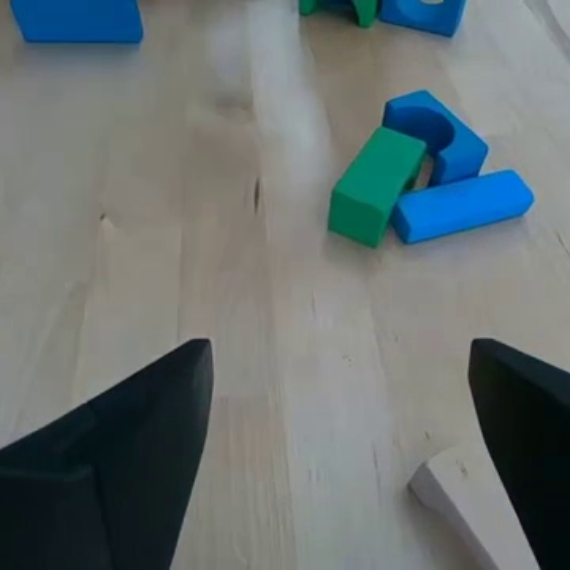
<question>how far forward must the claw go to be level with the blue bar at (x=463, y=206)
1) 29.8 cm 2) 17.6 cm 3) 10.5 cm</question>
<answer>2</answer>
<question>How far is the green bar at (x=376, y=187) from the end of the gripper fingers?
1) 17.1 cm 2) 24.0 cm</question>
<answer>1</answer>
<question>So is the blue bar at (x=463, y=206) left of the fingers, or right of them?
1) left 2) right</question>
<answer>2</answer>
